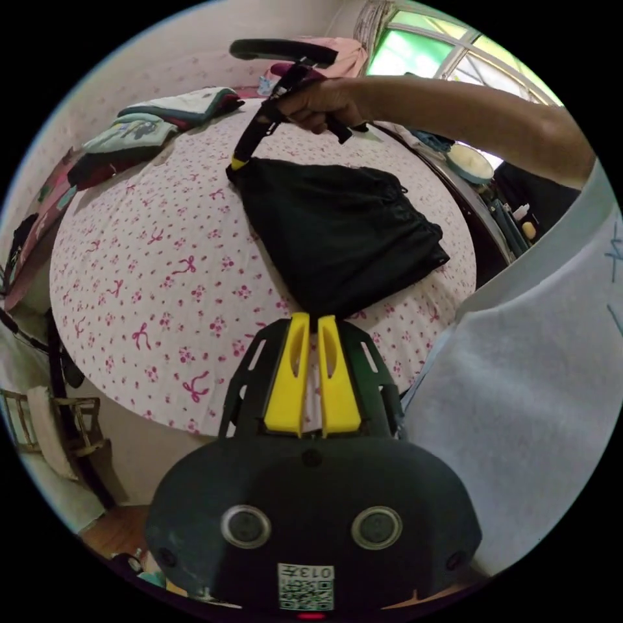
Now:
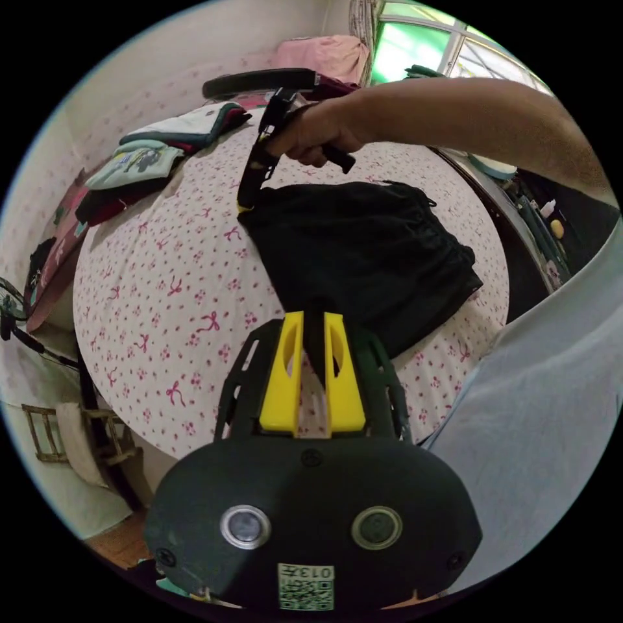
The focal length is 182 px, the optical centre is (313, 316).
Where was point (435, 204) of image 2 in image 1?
[408, 191]
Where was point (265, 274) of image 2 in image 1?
[245, 226]
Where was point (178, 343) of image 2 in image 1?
[151, 285]
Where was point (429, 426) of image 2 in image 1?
[404, 379]
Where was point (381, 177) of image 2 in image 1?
[359, 164]
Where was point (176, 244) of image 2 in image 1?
[161, 202]
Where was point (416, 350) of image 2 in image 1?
[387, 304]
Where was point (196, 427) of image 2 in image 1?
[160, 373]
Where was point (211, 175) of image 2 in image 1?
[201, 149]
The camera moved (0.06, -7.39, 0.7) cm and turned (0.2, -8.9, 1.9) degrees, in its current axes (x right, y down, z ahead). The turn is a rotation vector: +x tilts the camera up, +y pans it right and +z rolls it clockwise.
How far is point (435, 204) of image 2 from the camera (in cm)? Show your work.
Same point in image 1: (408, 191)
Lens distortion: too large to triangulate
Estimated depth ≈ 35.9 cm
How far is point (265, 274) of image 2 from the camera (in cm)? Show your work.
Same point in image 1: (245, 226)
Lens distortion: too large to triangulate
Estimated depth ≈ 26.2 cm
